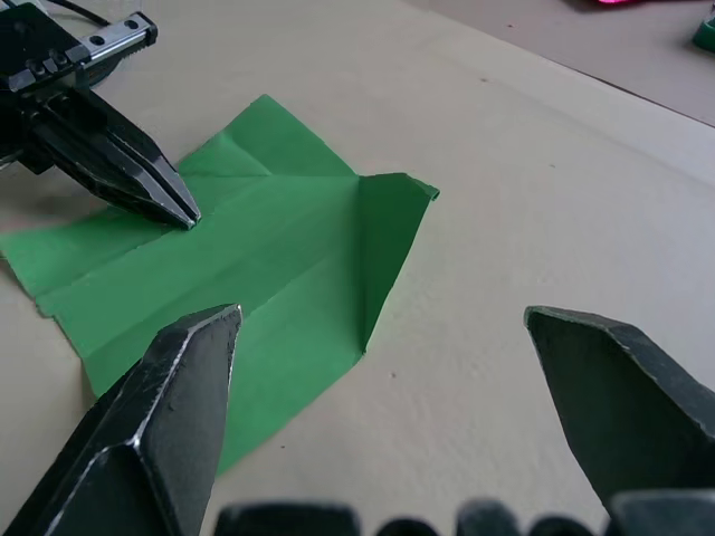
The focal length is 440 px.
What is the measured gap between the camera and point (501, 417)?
138 millimetres

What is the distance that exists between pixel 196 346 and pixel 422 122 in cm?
20.1

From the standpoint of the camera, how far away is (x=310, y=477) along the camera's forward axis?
0.434 feet

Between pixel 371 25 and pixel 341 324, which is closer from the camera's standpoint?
pixel 341 324

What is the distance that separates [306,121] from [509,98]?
0.121 m

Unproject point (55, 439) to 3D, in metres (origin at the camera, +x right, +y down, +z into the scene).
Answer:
(-0.099, 0.057, 0.142)

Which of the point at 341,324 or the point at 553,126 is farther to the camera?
the point at 553,126

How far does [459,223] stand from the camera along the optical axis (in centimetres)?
19.2

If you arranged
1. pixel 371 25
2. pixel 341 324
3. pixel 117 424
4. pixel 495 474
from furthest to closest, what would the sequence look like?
pixel 371 25
pixel 341 324
pixel 495 474
pixel 117 424

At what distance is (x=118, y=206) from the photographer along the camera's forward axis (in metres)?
0.205

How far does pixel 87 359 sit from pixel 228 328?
3.81 inches

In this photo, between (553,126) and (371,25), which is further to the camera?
(371,25)

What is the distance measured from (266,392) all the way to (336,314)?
0.040 m

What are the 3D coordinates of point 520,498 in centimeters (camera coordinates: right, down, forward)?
(4.6, 6.6, 12.3)

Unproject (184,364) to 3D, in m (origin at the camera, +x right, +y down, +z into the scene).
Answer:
(-0.028, 0.016, 0.070)

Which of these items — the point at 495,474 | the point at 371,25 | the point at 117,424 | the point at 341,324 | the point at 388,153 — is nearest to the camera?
the point at 117,424

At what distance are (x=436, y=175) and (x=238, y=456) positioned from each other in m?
0.149

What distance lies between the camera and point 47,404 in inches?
5.88

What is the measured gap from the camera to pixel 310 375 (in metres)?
0.154

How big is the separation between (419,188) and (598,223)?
0.080m

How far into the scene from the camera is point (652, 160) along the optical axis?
0.718ft

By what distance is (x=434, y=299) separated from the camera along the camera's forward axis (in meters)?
0.168

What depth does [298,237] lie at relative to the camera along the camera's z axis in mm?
196
